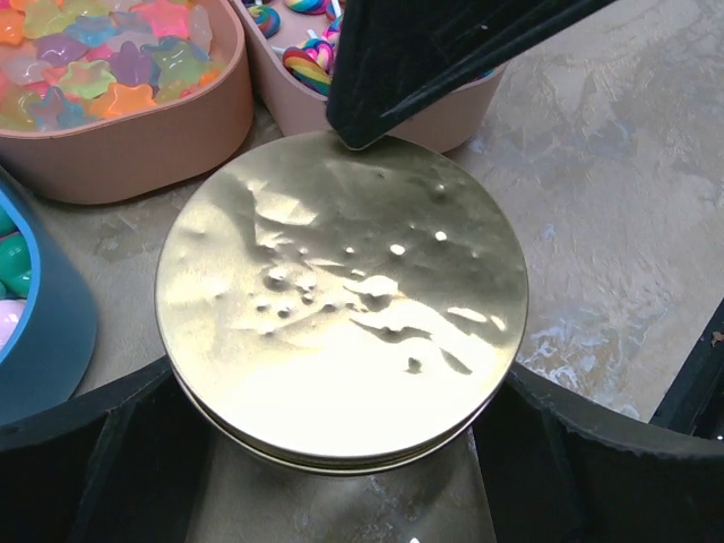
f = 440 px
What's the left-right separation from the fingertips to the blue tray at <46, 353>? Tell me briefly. Estimate: 0.077 metres left.
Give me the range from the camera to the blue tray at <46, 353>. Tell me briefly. 0.115 metres from the camera.
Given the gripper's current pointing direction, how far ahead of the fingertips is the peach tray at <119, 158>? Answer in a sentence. I'd say 0.050 metres.
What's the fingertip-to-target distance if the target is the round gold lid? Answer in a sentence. The fingertips are 0.059 metres from the round gold lid.
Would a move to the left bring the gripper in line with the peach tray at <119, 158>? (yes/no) yes
